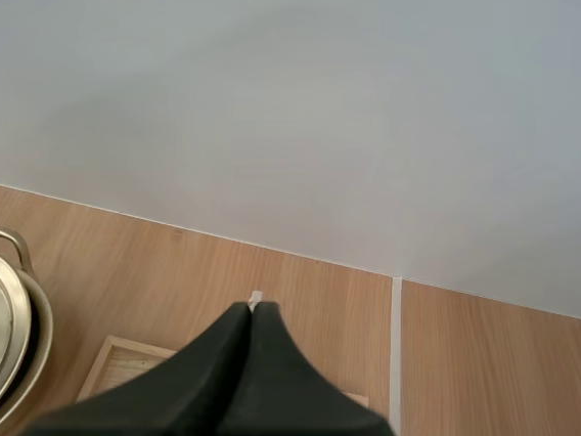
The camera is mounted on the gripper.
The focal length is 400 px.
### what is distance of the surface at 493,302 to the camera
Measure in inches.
Approximately 19.3 in.

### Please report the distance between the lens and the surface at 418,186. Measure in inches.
Approximately 14.2 in.

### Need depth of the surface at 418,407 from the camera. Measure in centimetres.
Approximately 40.7 cm.

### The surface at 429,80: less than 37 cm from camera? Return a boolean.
True

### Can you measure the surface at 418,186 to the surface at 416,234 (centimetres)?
Approximately 7.7 cm.

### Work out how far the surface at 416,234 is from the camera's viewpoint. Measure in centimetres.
Approximately 41.9 cm.

